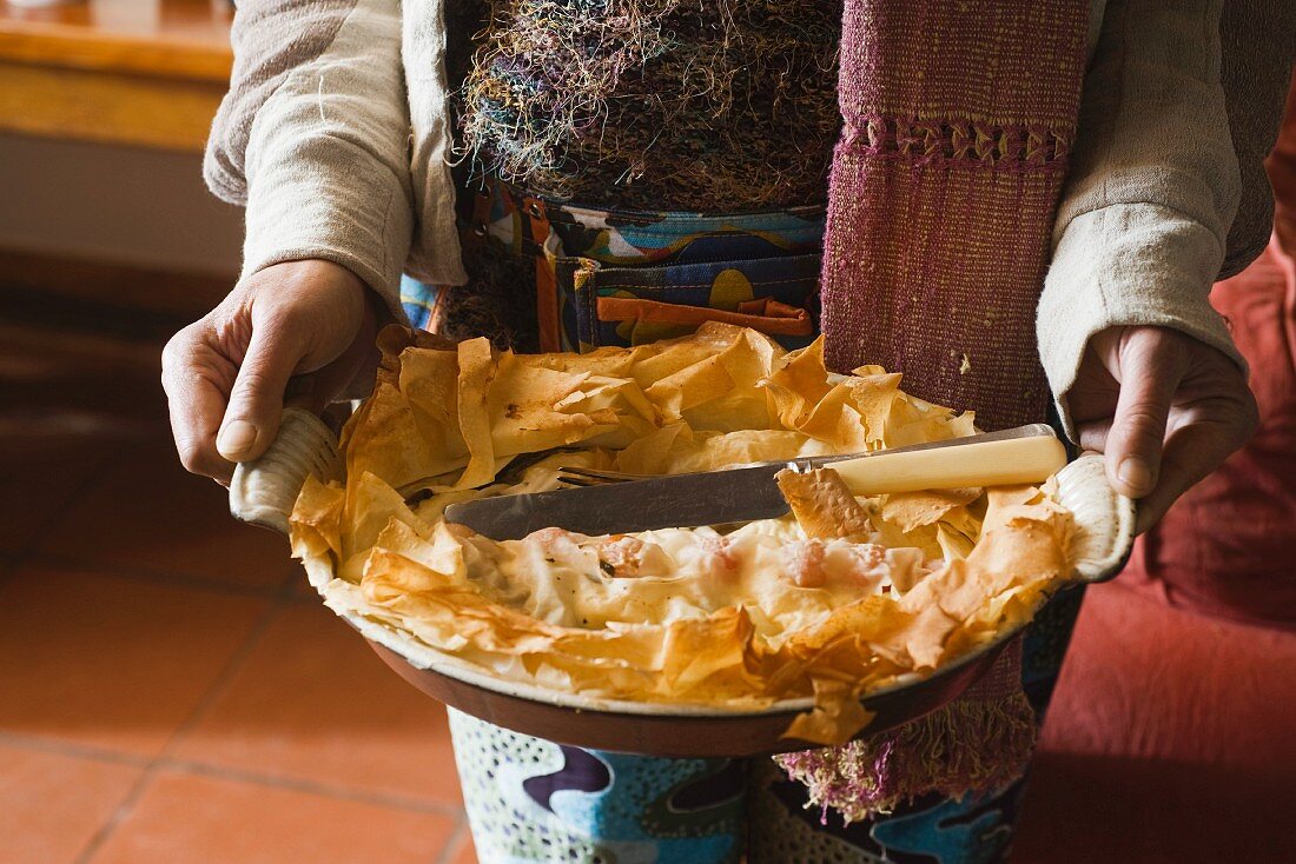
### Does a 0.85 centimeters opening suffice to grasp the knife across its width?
no

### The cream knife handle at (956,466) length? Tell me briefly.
Roughly 9.5 centimeters.

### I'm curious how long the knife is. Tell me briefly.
Estimated 25.0 centimeters.

